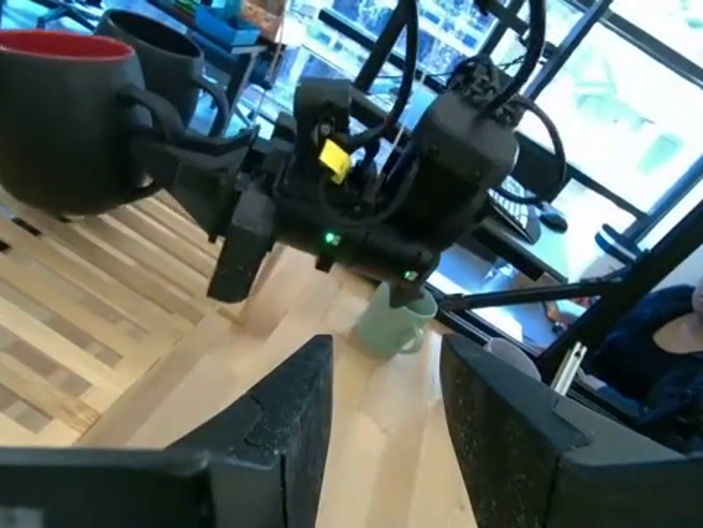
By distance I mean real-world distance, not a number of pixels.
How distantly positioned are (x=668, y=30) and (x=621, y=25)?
0.264 metres

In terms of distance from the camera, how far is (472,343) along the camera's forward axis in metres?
0.101

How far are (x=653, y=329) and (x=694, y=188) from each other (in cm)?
239.6

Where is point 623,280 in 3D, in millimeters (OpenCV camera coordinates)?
(433, 27, 762)

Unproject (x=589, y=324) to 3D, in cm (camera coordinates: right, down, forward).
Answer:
(40.2, 10.3, 80.7)

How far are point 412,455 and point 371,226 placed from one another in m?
0.389

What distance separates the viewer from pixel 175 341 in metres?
0.317

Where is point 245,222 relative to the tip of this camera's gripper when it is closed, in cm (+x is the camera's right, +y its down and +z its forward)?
(-6.6, -4.3, 15.2)

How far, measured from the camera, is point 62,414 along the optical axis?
24.2 centimetres

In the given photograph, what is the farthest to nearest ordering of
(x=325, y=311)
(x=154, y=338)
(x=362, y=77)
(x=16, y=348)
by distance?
(x=362, y=77)
(x=325, y=311)
(x=154, y=338)
(x=16, y=348)

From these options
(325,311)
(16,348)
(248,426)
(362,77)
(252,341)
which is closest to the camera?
(248,426)

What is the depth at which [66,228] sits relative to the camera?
0.344 metres

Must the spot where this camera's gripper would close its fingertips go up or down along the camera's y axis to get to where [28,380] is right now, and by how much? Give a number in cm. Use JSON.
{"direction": "down", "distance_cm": 4.2}

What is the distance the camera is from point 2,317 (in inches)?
10.40

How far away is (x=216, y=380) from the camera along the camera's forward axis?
0.525 meters

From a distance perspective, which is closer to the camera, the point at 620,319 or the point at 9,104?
the point at 9,104

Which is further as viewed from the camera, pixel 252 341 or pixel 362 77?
pixel 362 77

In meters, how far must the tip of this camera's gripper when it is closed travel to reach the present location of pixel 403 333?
0.564

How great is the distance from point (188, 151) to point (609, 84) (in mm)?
3520

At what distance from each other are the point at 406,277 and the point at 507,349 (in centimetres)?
44.1

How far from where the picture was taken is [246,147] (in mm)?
315

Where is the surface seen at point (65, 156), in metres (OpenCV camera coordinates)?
(-0.184, -0.069, 0.298)

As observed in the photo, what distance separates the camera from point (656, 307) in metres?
1.388

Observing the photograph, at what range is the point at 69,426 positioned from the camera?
23.9 centimetres

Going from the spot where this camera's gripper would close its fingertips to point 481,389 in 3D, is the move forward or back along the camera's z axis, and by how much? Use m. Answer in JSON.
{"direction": "back", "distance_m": 0.028}

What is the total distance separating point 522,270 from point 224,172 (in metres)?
1.103

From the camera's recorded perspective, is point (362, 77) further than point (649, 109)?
No
